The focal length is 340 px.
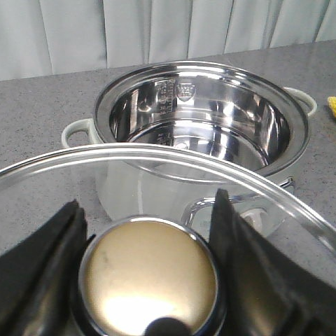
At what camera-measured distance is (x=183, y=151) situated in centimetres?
20.5

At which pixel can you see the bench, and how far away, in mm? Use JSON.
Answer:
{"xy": [0, 119], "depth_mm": 581}

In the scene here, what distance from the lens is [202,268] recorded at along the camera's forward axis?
0.101 metres

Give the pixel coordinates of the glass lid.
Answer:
(141,168)

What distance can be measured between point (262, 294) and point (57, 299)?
0.052m

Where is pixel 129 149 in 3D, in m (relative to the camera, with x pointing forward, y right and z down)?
(0.200, -0.022, -0.011)

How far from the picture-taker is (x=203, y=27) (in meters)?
0.755

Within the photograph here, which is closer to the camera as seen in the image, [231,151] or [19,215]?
[19,215]

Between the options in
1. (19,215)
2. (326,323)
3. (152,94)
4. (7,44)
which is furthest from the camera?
(7,44)

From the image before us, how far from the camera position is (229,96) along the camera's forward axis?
46.2 centimetres

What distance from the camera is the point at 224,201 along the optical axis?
4.73 inches

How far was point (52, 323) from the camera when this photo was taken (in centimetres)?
8.7

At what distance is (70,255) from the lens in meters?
0.100

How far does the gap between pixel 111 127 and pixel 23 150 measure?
8.74 inches

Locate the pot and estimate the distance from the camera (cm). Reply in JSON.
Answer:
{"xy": [204, 125], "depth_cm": 48.5}

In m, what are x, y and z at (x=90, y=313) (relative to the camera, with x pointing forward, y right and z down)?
(0.089, -0.020, 0.037)

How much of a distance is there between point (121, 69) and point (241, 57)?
0.289m

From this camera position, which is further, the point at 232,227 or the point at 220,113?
the point at 220,113

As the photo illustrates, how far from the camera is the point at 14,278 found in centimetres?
7.5

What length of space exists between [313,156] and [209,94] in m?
0.200
